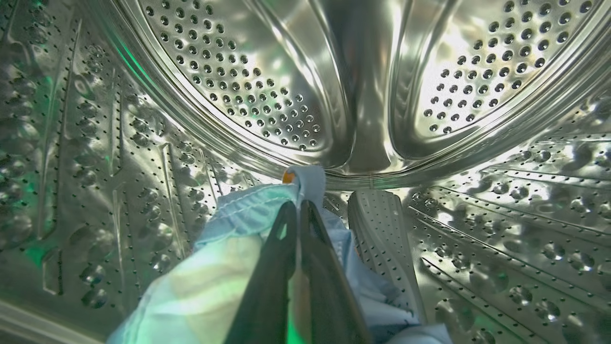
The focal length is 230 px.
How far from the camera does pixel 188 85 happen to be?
29.4 centimetres

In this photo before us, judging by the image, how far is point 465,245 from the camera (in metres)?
0.217

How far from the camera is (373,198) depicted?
0.262 m

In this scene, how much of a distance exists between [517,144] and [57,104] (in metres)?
0.444

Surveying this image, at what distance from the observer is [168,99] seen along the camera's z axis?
289 millimetres

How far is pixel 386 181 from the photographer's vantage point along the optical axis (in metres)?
0.315

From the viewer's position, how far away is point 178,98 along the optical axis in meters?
0.295

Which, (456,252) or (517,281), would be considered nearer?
(517,281)

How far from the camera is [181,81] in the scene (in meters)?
0.289

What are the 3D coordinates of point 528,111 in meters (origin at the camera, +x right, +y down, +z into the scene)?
(0.238, -0.060, 0.239)

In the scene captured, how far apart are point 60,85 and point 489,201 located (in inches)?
16.36

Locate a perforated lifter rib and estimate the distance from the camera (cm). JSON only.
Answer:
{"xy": [381, 239], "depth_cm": 22.0}

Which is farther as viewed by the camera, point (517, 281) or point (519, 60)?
point (519, 60)

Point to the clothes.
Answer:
[247, 224]

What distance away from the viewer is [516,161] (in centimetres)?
23.5

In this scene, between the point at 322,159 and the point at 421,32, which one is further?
the point at 322,159

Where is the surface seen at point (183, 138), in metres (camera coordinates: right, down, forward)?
(-0.158, -0.037, 0.299)

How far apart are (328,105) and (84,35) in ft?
0.845

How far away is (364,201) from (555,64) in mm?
234
